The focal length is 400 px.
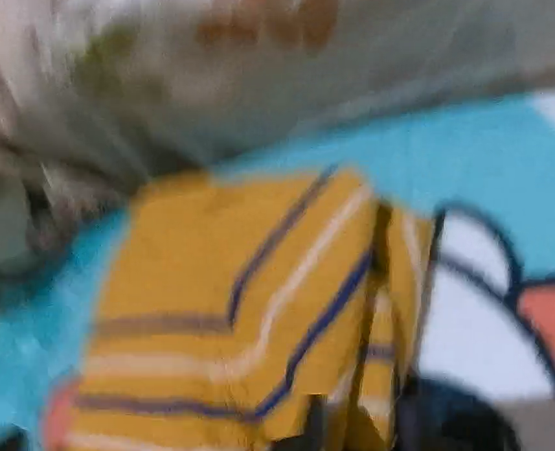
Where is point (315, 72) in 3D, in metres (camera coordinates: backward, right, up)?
(-0.229, 0.019, 0.093)

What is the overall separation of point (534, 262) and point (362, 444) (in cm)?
10.8

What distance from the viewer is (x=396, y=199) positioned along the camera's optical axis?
210mm

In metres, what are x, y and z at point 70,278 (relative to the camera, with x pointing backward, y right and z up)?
(-0.408, -0.236, -0.047)

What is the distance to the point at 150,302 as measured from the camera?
209 mm

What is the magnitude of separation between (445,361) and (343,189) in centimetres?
9.0

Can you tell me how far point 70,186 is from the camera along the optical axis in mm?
405

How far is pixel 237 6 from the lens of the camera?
0.19 m

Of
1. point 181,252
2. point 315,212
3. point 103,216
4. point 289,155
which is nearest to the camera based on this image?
point 315,212

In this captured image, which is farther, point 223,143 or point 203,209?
point 223,143

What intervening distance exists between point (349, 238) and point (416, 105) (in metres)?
0.12

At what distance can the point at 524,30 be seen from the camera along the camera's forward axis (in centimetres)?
16.9

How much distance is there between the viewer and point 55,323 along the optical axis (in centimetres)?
39.0

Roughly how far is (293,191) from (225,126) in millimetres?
118

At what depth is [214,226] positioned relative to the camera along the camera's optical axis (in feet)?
0.70

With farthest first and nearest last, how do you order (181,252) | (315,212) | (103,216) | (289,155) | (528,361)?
(103,216)
(289,155)
(181,252)
(315,212)
(528,361)

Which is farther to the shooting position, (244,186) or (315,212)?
(244,186)

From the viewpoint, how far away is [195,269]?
20.3 centimetres

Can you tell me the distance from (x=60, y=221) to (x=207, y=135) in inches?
9.00

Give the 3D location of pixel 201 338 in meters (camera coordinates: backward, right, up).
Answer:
(-0.174, -0.035, -0.049)

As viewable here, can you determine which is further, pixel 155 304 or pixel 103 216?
pixel 103 216

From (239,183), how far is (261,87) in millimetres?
66

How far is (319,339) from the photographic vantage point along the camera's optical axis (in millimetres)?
147
